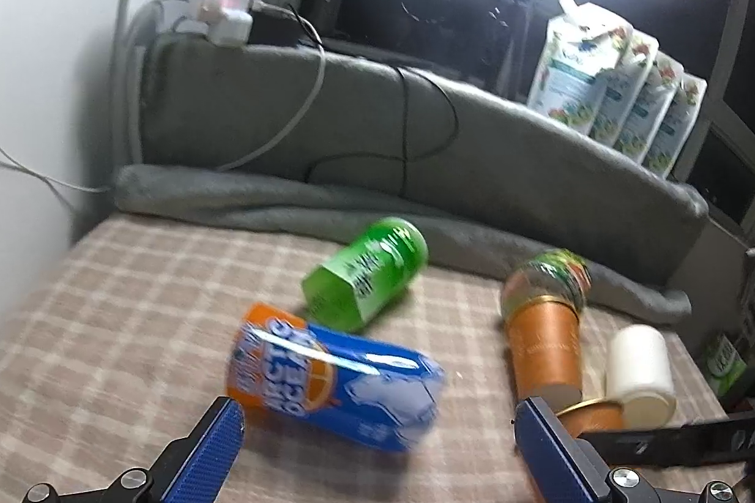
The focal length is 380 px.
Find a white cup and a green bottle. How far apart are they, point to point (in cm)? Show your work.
White cup: at (639, 372), depth: about 27.3 cm
Green bottle: at (364, 275), depth: about 29.0 cm
Gap across the image: about 25.6 cm
Depth gap = 29.0 - 27.3 = 1.7 cm
Total distance = sqrt(gap across the image^2 + depth gap^2) = sqrt(25.6^2 + 1.7^2) = 25.7 cm
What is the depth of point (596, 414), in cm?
17.8
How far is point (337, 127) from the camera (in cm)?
38.3
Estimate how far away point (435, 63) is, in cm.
101.3
